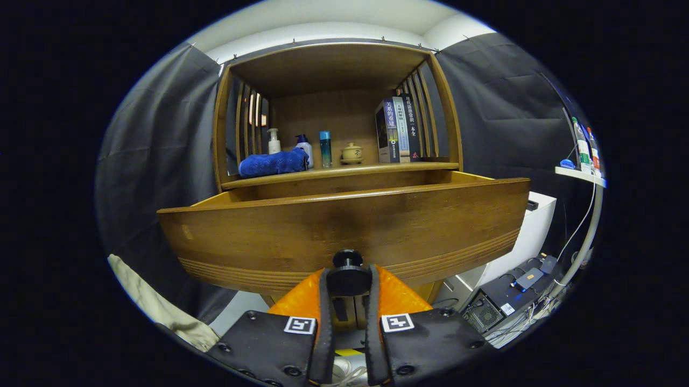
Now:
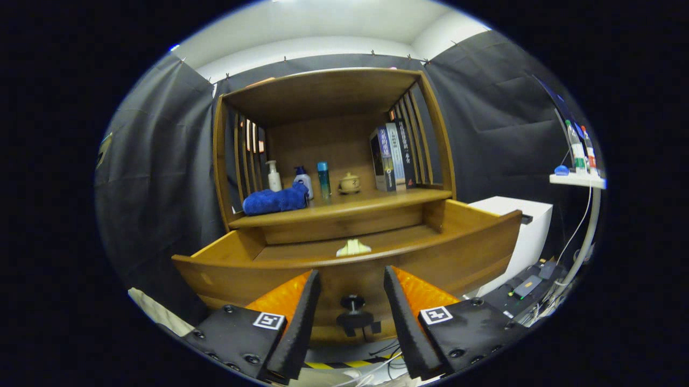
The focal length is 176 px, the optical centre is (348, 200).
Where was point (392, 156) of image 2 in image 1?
[397, 128]
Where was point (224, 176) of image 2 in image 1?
[222, 140]
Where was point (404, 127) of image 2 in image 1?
[411, 102]
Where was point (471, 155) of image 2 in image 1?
[476, 142]
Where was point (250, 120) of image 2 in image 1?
[254, 90]
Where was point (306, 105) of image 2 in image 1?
[313, 76]
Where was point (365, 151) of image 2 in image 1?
[370, 125]
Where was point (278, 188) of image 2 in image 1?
[277, 152]
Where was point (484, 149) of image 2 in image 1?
[490, 137]
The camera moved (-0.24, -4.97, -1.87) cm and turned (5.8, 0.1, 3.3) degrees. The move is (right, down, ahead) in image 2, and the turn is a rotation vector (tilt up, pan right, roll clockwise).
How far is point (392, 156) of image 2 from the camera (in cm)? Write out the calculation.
In image 1: (397, 128)
Lens distortion: too large to triangulate
Depth by eye ≈ 49.4 cm
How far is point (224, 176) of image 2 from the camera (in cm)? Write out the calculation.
In image 1: (222, 140)
Lens distortion: too large to triangulate
Depth by eye ≈ 31.8 cm
